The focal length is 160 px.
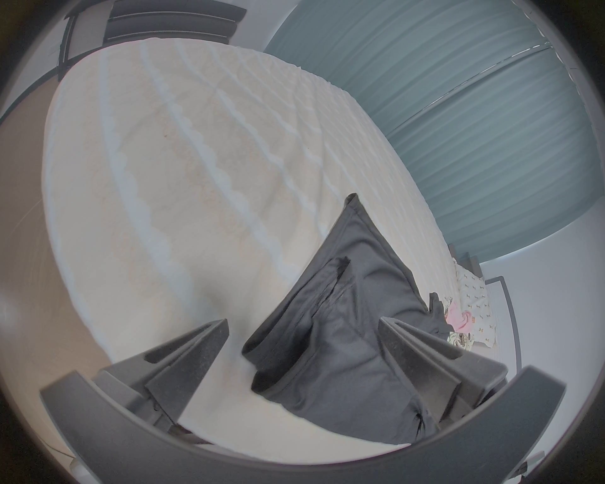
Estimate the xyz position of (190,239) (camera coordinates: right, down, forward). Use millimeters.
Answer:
(-82, -2, 107)

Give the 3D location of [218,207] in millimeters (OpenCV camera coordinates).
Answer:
(-71, -30, 129)

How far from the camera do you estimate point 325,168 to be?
0.827ft

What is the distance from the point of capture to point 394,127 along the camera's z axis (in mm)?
1102

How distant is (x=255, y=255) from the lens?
135 millimetres

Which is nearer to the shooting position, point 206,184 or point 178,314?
point 178,314

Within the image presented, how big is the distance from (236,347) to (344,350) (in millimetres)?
106

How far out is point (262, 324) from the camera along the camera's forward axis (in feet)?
0.384

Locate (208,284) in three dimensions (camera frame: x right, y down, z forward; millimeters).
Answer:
(-66, 30, 105)

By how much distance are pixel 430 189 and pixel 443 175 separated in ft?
0.582

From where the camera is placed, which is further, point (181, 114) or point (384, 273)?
point (384, 273)

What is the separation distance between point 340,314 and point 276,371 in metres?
0.086

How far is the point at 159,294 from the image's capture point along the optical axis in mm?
83

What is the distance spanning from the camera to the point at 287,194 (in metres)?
0.181

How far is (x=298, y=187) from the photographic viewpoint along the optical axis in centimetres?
19.7

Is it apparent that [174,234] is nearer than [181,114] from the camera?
Yes

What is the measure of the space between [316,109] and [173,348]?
0.496 meters

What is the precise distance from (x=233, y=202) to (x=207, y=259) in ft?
0.185

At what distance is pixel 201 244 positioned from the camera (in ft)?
0.364

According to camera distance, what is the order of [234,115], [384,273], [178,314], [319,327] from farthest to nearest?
[384,273] → [234,115] → [319,327] → [178,314]

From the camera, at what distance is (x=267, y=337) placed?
107 millimetres

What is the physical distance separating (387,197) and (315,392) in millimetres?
440

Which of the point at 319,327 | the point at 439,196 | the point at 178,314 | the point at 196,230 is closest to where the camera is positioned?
the point at 178,314
